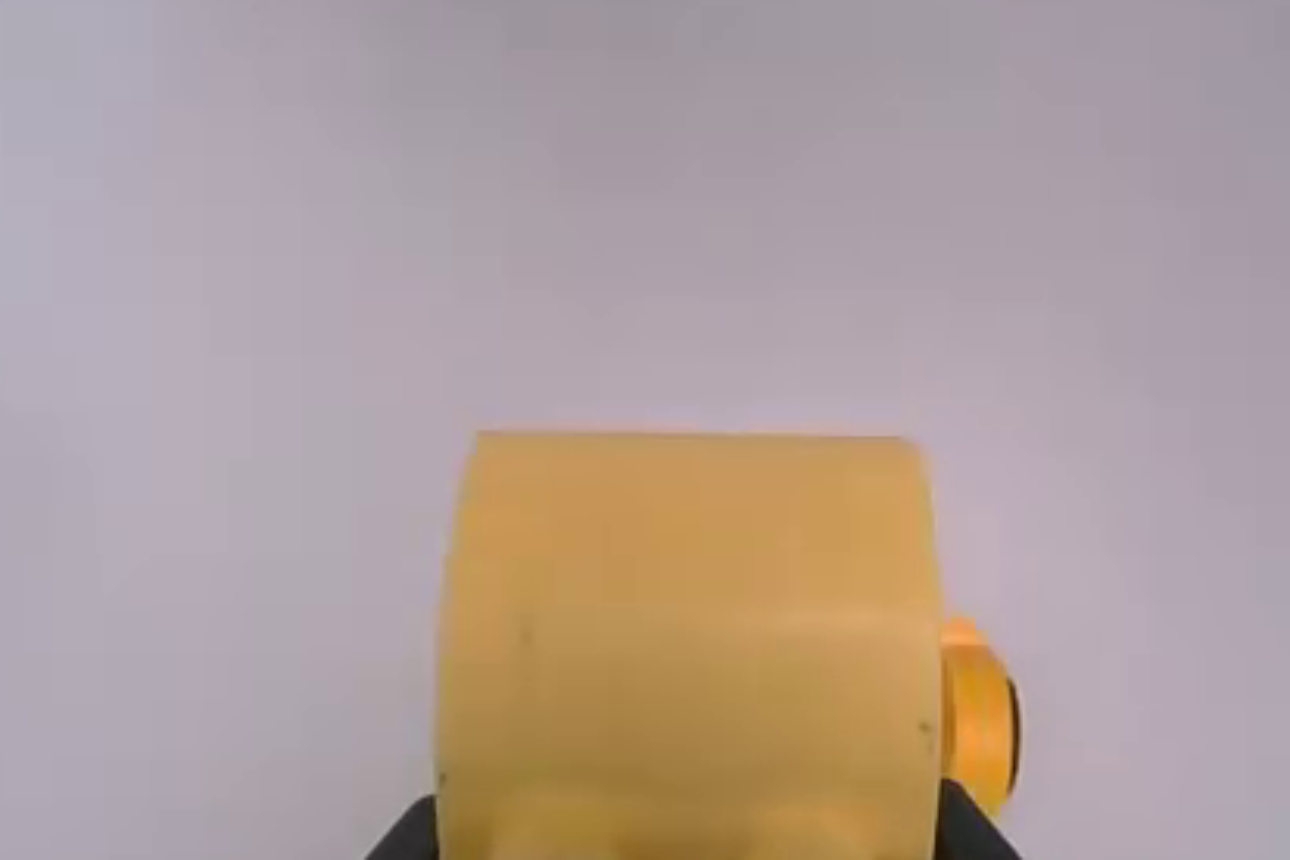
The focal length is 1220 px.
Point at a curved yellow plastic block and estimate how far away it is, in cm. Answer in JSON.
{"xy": [690, 652], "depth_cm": 7.9}
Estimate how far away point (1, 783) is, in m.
0.261
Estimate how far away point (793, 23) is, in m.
0.306
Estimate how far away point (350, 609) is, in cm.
27.0
